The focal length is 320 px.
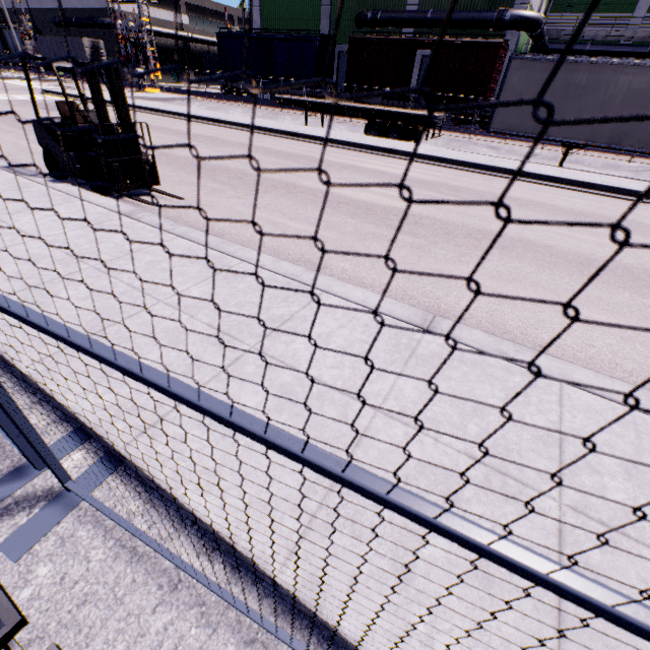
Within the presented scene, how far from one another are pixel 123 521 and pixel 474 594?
74.2 inches

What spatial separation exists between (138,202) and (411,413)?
687 centimetres

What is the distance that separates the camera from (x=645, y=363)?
3.66m

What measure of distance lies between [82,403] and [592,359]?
16.2ft

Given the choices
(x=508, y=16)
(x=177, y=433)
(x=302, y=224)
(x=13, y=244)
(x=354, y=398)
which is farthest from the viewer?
(x=508, y=16)

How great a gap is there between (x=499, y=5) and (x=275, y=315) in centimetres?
3317

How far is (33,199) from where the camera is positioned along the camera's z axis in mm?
5555

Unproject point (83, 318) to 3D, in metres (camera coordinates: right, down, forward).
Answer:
(-2.31, -0.06, 3.11)

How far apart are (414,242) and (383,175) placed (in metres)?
5.58

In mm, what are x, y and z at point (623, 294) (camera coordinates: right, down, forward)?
(4593, -477, 5008)

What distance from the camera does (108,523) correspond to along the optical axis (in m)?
1.87

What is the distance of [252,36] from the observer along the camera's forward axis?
28.3 m

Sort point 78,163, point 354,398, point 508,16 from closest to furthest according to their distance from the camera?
1. point 354,398
2. point 78,163
3. point 508,16

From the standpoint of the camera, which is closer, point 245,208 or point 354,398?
point 354,398

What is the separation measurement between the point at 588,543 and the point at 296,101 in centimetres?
2288

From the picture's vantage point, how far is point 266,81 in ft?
97.6

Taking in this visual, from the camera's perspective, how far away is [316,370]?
110 inches

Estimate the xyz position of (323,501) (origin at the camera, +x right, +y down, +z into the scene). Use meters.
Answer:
(-0.01, 1.04, 1.92)

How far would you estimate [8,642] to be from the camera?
1.18 meters

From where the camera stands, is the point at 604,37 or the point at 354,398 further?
the point at 604,37

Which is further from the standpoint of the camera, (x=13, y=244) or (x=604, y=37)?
(x=604, y=37)

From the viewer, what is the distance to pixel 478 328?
13.0 feet

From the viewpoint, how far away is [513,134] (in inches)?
574
